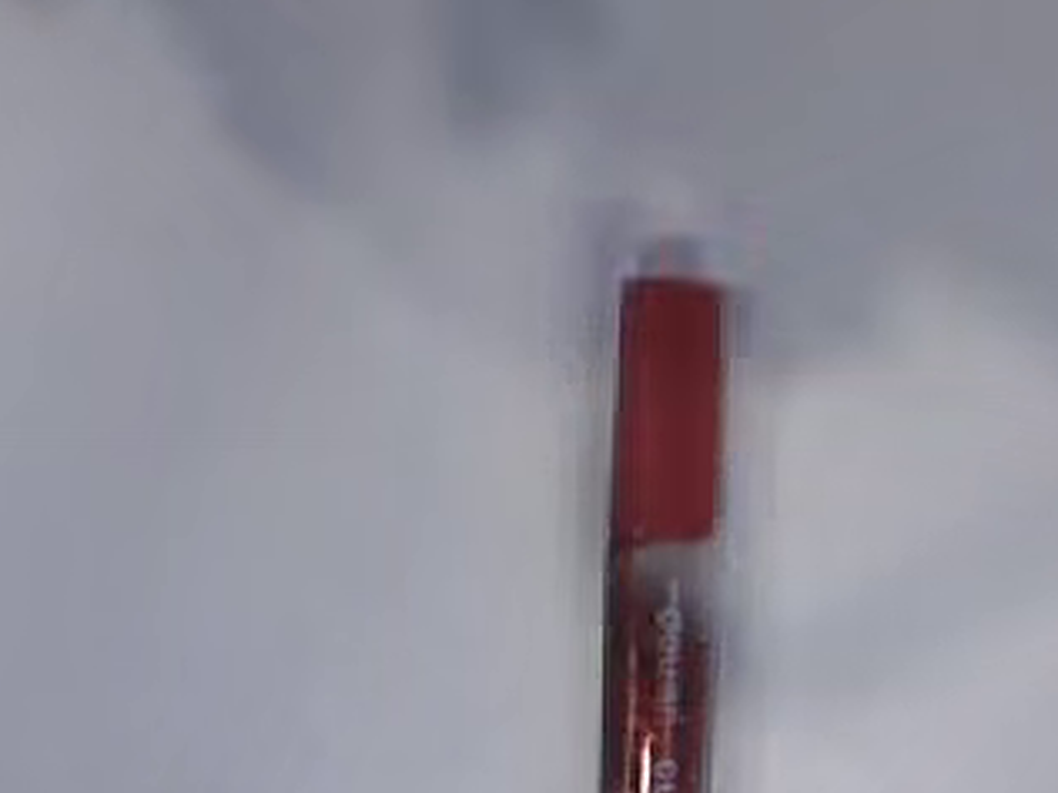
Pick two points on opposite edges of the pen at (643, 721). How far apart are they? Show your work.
Actual size ≈ 1.5 cm
Opposite edges: (600, 720), (714, 724)
Size in the image = sqrt((714 - 600)^2 + (724 - 720)^2) = 114 px
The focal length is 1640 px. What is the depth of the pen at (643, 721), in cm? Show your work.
Depth = focal length * actual size / size in the image = 1640 * 1.5 / 114 = 21.6 cm
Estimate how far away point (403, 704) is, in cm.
23.5
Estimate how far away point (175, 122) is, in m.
0.22
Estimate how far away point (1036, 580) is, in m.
0.22
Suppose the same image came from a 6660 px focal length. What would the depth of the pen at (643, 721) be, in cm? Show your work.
Depth = focal length * actual size / size in the image = 6660 * 1.5 / 114 = 87.6 cm
